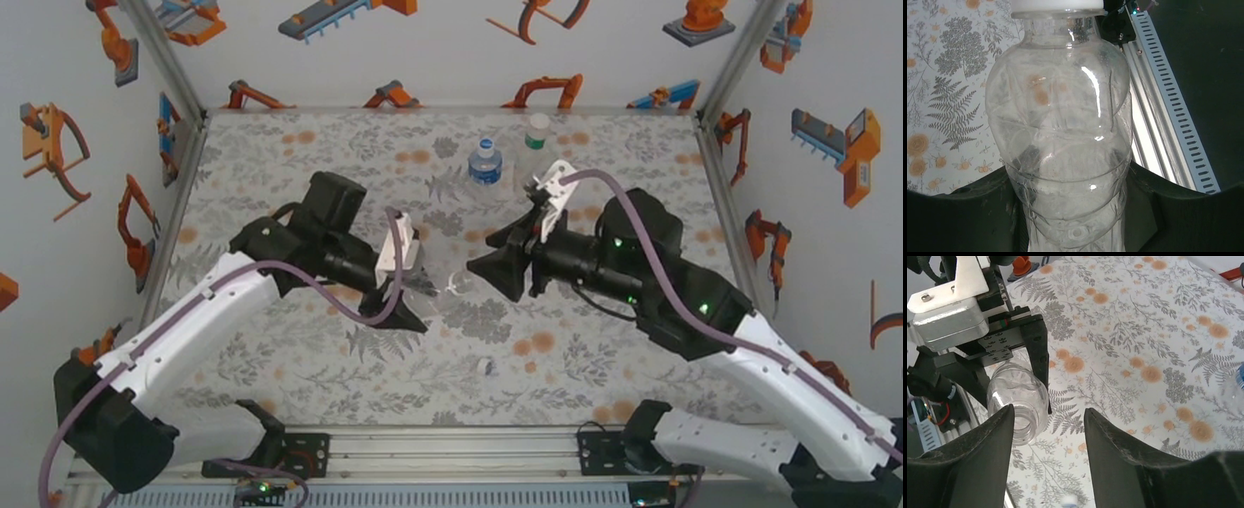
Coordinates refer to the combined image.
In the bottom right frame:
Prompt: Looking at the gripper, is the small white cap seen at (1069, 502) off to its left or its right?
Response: right

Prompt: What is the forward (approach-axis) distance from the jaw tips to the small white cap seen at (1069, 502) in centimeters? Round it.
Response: 3

